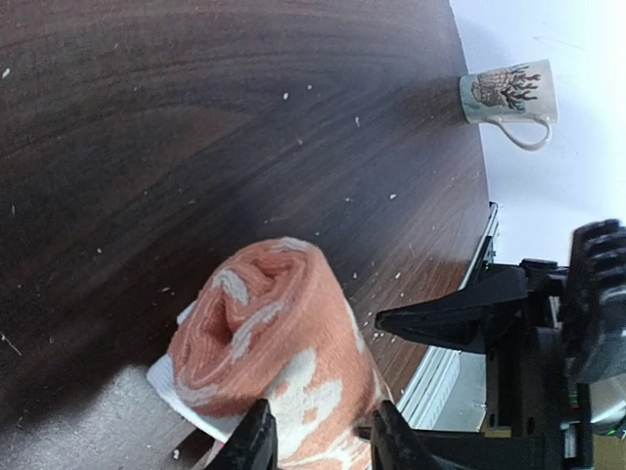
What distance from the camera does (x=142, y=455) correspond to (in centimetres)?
10.4

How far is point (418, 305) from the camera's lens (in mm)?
157

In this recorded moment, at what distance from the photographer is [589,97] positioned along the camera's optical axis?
1.313ft

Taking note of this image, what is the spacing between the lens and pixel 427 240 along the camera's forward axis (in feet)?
1.028

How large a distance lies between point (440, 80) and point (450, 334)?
1.022 feet

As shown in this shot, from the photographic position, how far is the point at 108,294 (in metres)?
0.099

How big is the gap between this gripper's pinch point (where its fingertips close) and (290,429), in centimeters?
2.4

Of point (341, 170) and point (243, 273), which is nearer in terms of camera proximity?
point (243, 273)

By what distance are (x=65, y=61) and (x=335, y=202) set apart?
6.19 inches

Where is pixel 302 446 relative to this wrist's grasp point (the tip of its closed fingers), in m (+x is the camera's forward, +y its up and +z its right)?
(0.020, -0.026, -0.008)

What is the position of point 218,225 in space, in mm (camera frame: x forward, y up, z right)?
(135, 8, -44)

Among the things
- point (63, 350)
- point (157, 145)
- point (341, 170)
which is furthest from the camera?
point (341, 170)

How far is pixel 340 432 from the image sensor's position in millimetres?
125

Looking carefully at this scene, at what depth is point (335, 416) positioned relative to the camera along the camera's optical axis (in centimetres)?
12.1

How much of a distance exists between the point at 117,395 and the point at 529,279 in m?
0.201

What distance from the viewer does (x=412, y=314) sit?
0.156 m

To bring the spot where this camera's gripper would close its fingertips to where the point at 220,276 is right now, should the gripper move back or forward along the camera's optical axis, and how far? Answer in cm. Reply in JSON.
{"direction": "forward", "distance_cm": 2.3}

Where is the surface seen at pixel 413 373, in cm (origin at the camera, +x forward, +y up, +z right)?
(30.8, -13.0, 9.3)

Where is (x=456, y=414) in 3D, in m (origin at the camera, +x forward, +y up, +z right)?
(0.473, -0.285, 0.227)

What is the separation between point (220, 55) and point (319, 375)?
0.141 m

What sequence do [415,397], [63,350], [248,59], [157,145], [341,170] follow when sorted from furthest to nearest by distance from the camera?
[415,397]
[341,170]
[248,59]
[157,145]
[63,350]

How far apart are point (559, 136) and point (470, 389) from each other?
498 millimetres

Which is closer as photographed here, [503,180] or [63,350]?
[63,350]

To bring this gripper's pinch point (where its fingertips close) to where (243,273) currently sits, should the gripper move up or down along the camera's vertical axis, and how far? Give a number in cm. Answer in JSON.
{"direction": "up", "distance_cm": 4.3}

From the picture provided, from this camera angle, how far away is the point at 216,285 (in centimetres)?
11.4

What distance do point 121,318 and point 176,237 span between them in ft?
0.124

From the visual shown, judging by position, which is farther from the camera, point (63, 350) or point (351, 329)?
point (351, 329)
